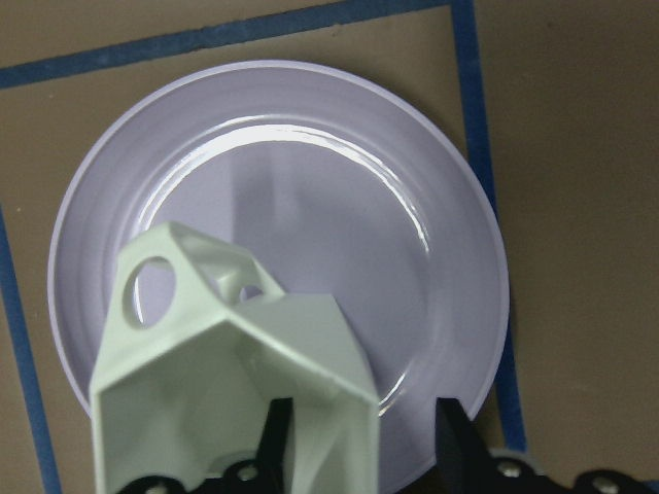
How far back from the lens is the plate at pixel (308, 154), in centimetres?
The depth is 21.5 centimeters.
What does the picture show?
A wrist or gripper camera looks down at a pale purple plate and a white angular object with round holes, on a brown surface marked with blue tape.
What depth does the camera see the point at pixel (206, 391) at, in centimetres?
Somewhere near 17.5 centimeters.
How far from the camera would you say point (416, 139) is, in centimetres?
Looks like 20.0 centimeters.
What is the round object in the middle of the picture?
A pale purple plate.
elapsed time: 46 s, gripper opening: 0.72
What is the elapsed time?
46 s
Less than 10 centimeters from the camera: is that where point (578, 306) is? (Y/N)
N
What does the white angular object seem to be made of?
It seems to be made of smooth, hard plastic.
